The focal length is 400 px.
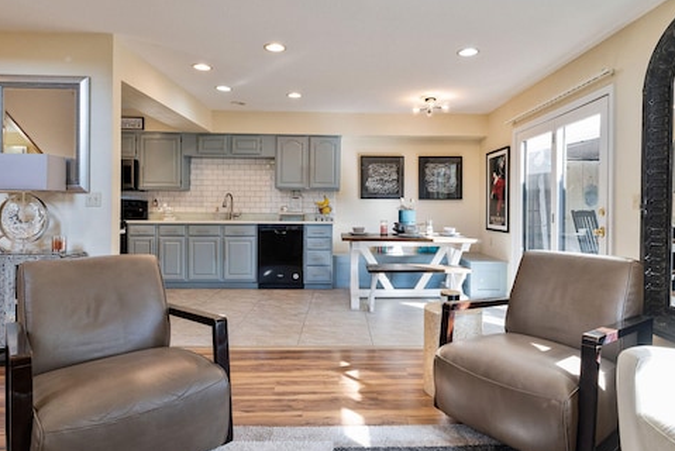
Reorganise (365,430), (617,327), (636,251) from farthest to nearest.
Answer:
1. (636,251)
2. (365,430)
3. (617,327)

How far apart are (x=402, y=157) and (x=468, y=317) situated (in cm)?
386

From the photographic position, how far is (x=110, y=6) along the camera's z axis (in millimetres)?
2623

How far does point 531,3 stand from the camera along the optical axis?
2.40 metres

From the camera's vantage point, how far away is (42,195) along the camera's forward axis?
3175 mm

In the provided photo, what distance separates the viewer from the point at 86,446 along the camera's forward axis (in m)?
1.44

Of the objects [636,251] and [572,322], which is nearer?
[572,322]

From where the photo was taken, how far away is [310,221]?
18.4ft

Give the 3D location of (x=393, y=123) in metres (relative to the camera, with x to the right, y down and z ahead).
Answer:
(0.80, -1.45, 5.55)

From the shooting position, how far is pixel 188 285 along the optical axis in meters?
5.51

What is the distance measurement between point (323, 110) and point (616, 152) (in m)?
3.65

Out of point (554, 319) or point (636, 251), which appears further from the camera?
point (636, 251)

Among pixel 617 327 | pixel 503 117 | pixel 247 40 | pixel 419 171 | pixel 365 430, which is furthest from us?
pixel 419 171

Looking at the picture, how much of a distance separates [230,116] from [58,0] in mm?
3059

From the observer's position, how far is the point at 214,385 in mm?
1737

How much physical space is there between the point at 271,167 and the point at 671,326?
497 centimetres

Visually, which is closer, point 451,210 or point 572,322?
point 572,322

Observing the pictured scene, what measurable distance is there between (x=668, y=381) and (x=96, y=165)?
3567 mm

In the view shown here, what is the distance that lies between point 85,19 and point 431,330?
3.16 m

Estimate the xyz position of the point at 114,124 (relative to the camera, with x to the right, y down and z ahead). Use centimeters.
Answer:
(-170, -78, 311)

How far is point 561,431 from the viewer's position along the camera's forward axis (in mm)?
1591

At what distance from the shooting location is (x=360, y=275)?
5.42m

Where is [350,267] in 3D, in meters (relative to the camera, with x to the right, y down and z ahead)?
(0.17, 0.51, 5.01)
